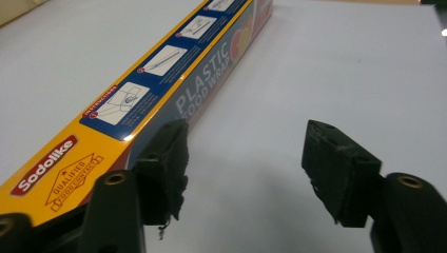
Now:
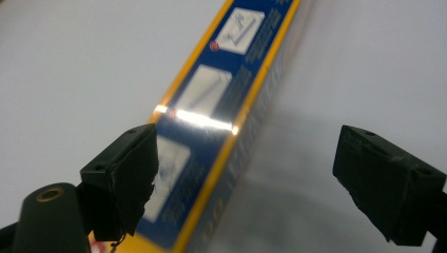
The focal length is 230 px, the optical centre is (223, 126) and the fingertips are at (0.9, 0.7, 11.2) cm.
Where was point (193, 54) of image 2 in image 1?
[162, 39]
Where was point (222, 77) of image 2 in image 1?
[181, 51]
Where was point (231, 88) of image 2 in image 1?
[185, 56]
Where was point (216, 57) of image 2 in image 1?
[178, 40]
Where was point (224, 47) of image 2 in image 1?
[184, 35]
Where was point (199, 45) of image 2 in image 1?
[168, 34]
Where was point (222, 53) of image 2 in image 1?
[183, 38]
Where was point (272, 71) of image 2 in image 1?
[218, 50]
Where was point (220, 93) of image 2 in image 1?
[177, 59]
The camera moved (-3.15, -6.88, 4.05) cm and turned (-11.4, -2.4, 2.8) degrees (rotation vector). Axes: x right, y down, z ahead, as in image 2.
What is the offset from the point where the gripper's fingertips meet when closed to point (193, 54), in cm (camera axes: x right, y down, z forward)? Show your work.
In image 1: (162, 39)
Lens distortion: small
Corrected for the turn = (162, 39) rotated by (11.4, 2.4, -2.8) degrees = (161, -14)
Disparity in y = -14 - 54 = -68 px
Pixels from centre = -14 - 126 = -140 px
Depth = (focal length * move down - pixels from centre * move ahead) / disparity = (230 * (-6.88) - (-140) * 4.05) / (-68) = (-1582.4 - (-567)) / (-68) = -1015.4 / (-68) = 14.9 cm
Right of the camera = (x - centre x) * depth / focal length = (193 - 223) * 14.9 / 230 = -1.9 cm
Down from the camera = (y - centre y) * depth / focal length = (54 - 126) * 14.9 / 230 = -4.7 cm
From the fingertips = (right, down, depth) - fingertips = (-1.9, -4.7, 14.9) - (0.9, 0.7, 11.2) = (-2.8, -5.4, 3.7) cm
Between the fingers? no
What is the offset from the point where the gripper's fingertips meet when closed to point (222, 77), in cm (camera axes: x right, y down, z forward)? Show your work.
In image 1: (181, 51)
Lens distortion: small
Corrected for the turn = (181, 51) rotated by (11.4, 2.4, -2.8) degrees = (183, -1)
Disparity in y = -1 - 77 = -78 px
Pixels from centre = -1 - 126 = -127 px
Depth = (focal length * move down - pixels from centre * move ahead) / disparity = (230 * (-6.88) - (-127) * 4.05) / (-78) = (-1582.4 - (-514.35)) / (-78) = -1068.05 / (-78) = 13.7 cm
Right of the camera = (x - centre x) * depth / focal length = (222 - 223) * 13.7 / 230 = -0.1 cm
Down from the camera = (y - centre y) * depth / focal length = (77 - 126) * 13.7 / 230 = -2.9 cm
From the fingertips = (right, down, depth) - fingertips = (-0.1, -2.9, 13.7) - (0.9, 0.7, 11.2) = (-1.0, -3.6, 2.5) cm
Between the fingers? no
